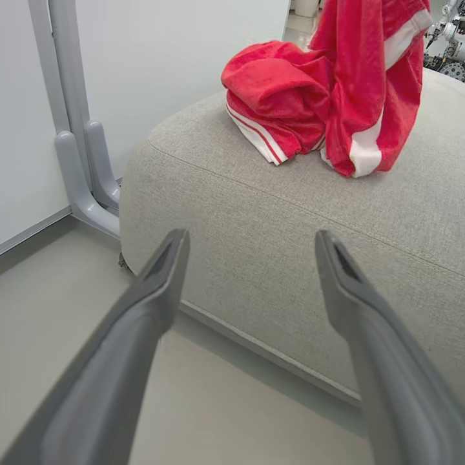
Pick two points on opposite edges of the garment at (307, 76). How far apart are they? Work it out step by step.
Real span ≈ 22.9 cm
Opposite edges: (226, 65), (419, 92)
Span in pixels = sqrt((419 - 226)^2 + (92 - 65)^2) = 195 px
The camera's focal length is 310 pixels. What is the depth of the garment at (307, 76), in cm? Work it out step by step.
Depth = focal length * real span / span in pixels = 310 * 22.9 / 195 = 36.4 cm
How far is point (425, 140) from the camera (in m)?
0.46
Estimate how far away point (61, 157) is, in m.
0.59
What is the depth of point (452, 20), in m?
2.72
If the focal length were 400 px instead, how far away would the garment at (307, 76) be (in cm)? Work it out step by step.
Depth = focal length * real span / span in pixels = 400 * 22.9 / 195 = 47.0 cm
